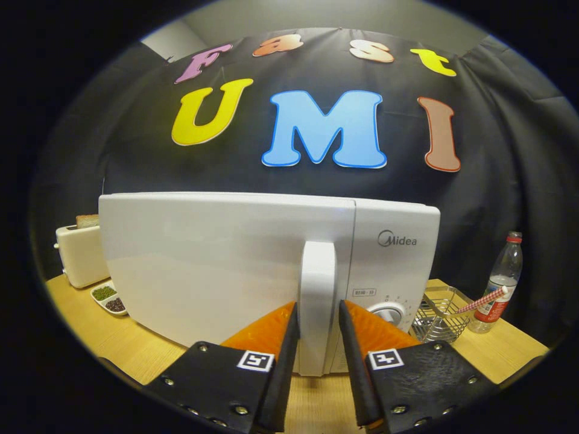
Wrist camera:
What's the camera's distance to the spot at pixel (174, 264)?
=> About 0.158 m.
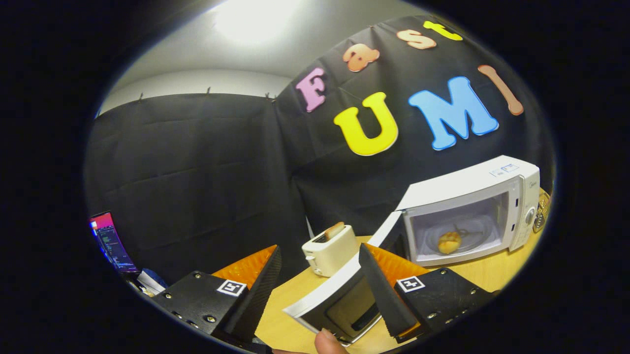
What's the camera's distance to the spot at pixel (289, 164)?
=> About 1.056 m.
